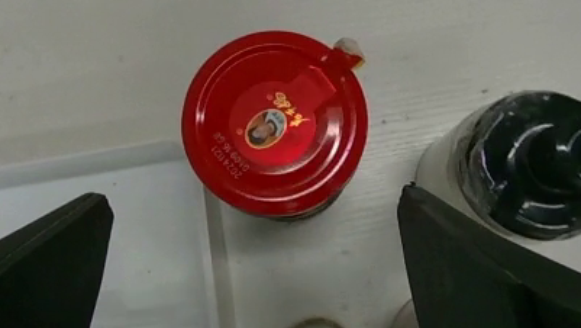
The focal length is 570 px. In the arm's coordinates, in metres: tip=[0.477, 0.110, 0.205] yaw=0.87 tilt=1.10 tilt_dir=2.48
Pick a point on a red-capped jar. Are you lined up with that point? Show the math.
Red-capped jar: at (274, 111)
Going straight down, the gripper lands at: (270, 218)
Gap right in the image ≈ 0.002 m
Gap up in the image ≈ 0.037 m
Image right, in the arm's axes = (cos(yaw), sin(yaw)) = (cos(0.87), sin(0.87)) = (0.645, 0.764)
Image up, in the arm's axes = (-sin(yaw), cos(yaw)) = (-0.764, 0.645)
Move = gap right × image right + gap up × image up = 0.002 × (0.645, 0.764) + 0.037 × (-0.764, 0.645) = (-0.027, 0.025) m
Target = tip + move = (0.477, 0.110) + (-0.027, 0.025) = (0.450, 0.135) m
Distance to move = √((-0.027)² + 0.025²) = 0.037 m
Lined up (within 0.02 m)? 0.037 ≥ 0.02, so no
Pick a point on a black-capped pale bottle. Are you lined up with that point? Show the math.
Black-capped pale bottle: at (535, 164)
Going straight down, the gripper lands at: (270, 218)
Gap right in the image ≈ 0.095 m
Gap up in the image ≈ 0.018 m
Image right, in the arm's axes = (cos(yaw), sin(yaw)) = (cos(0.87), sin(0.87)) = (0.645, 0.764)
Image up, in the arm's axes = (-sin(yaw), cos(yaw)) = (-0.764, 0.645)
Move = gap right × image right + gap up × image up = 0.095 × (0.645, 0.764) + 0.018 × (-0.764, 0.645) = (0.048, 0.084) m
Target = tip + move = (0.477, 0.110) + (0.048, 0.084) = (0.525, 0.194) m
Distance to move = √(0.048² + 0.084²) = 0.097 m
Lined up (within 0.02 m)? 0.097 ≥ 0.02, so no
